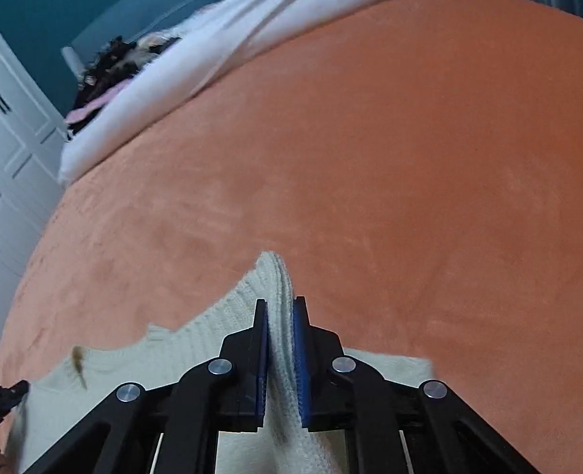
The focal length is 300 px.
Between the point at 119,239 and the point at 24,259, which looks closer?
the point at 119,239

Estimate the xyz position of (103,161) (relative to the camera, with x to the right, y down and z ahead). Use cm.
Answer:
(-61.8, -25.2, 82.5)

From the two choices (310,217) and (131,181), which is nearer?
(310,217)

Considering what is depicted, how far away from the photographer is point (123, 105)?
0.740 m

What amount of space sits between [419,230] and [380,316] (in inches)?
2.87

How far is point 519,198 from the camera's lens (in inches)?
7.26

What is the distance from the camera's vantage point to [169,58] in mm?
729

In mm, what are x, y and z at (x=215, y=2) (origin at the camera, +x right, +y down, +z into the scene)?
(-393, -1256, 1197)

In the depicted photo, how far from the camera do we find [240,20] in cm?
72.8

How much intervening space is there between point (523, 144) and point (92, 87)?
4.553ft

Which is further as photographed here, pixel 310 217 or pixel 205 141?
pixel 205 141

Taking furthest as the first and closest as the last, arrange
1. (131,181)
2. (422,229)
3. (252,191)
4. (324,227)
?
(131,181) → (252,191) → (324,227) → (422,229)

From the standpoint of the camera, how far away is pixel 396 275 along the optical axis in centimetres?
19.7

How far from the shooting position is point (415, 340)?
0.164m

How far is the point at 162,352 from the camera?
0.741 feet

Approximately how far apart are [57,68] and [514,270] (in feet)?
7.630

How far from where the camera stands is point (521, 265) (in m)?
0.156

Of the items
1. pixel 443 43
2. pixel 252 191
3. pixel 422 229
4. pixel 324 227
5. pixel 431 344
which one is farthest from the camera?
pixel 443 43

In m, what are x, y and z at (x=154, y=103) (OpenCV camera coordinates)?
(-0.400, -0.396, 0.754)

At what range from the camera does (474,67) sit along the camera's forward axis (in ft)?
1.045

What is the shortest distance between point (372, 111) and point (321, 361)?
1.075 feet

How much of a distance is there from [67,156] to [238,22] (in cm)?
74.7

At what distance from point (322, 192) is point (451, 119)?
169mm
